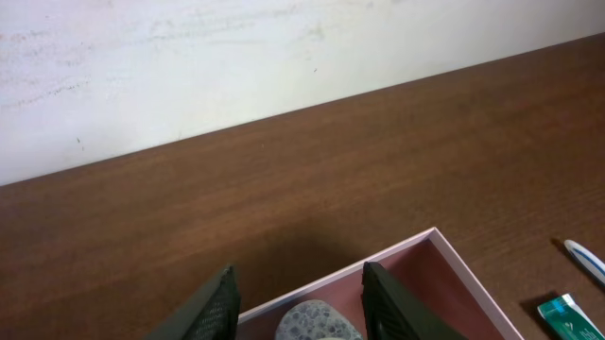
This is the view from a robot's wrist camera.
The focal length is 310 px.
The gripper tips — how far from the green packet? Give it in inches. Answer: 10.1 inches
